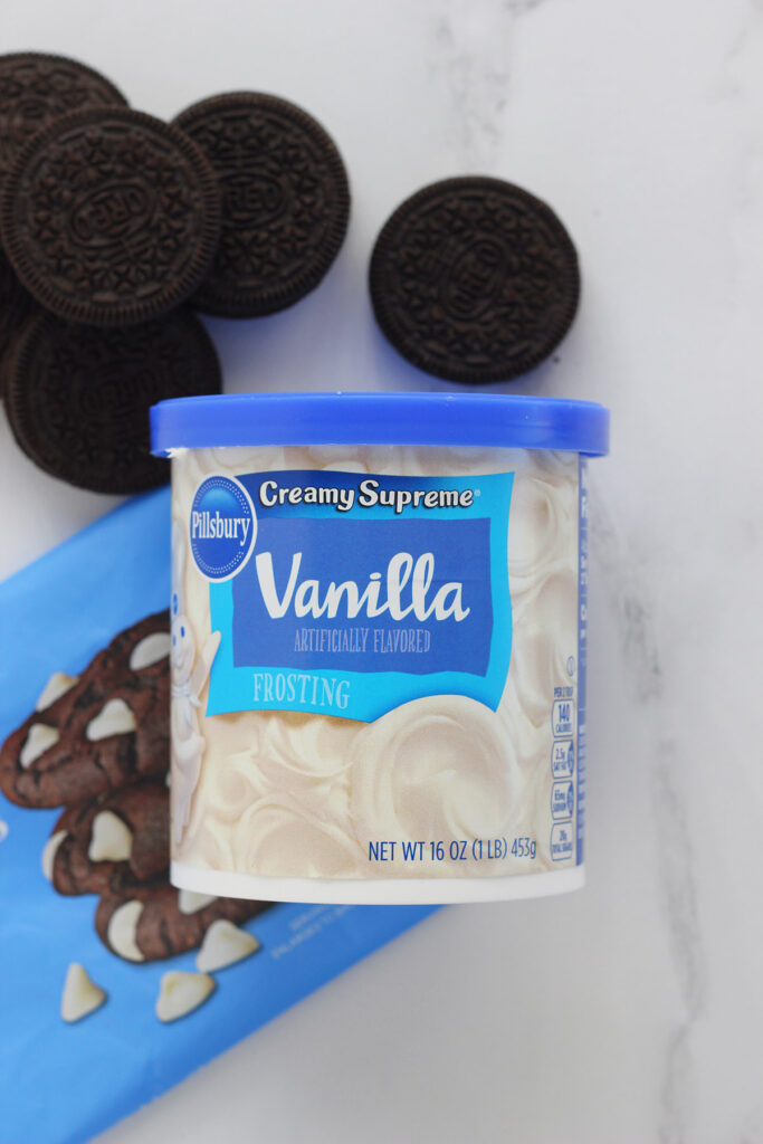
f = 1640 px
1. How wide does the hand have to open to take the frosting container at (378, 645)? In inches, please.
approximately 3.7 in
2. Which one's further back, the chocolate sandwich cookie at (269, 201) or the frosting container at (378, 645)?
the chocolate sandwich cookie
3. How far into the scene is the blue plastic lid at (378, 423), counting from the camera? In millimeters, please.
approximately 297 mm
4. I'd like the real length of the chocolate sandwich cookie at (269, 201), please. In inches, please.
approximately 1.9 in
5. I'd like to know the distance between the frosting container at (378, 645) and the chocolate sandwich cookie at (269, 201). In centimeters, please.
approximately 11.0 cm
